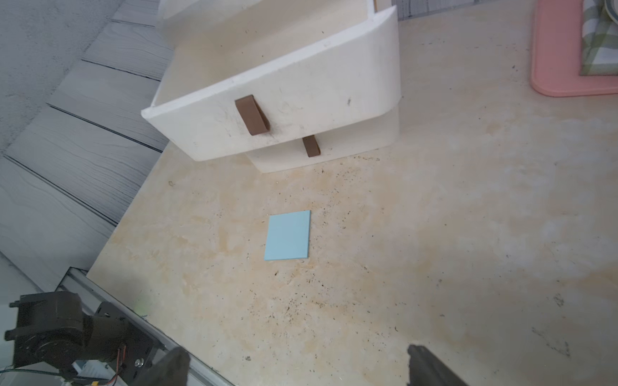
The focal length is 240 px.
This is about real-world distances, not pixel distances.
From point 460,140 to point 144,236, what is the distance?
2.017 ft

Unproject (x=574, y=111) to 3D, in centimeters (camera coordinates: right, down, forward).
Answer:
(32.7, -9.3, 31.7)

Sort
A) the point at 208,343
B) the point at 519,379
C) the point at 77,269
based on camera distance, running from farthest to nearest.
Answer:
the point at 77,269
the point at 208,343
the point at 519,379

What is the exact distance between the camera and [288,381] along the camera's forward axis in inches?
11.05

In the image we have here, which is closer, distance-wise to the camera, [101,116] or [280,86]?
[280,86]

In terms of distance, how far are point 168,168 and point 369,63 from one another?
56.1cm

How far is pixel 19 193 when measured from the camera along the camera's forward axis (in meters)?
0.50

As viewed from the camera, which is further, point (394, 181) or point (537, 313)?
point (394, 181)

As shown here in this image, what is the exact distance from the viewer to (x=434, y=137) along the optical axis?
14.55 inches

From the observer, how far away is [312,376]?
0.27m

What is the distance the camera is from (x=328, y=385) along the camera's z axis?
10.42 inches

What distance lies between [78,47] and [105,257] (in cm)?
50.6

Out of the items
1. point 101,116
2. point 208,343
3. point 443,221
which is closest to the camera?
point 443,221

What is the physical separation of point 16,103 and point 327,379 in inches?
32.95

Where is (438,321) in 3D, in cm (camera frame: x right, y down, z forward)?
(14.1, 13.2, 26.0)

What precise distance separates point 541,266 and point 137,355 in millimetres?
556

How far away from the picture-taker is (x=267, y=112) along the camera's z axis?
243 millimetres

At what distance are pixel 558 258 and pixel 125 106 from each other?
88.9 cm

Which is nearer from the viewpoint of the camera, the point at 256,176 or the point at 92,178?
the point at 256,176

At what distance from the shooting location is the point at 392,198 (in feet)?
1.14

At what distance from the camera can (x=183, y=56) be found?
314mm

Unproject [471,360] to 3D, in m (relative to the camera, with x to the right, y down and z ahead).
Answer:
(0.162, 0.157, 0.236)

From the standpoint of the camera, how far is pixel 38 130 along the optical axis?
0.53 m
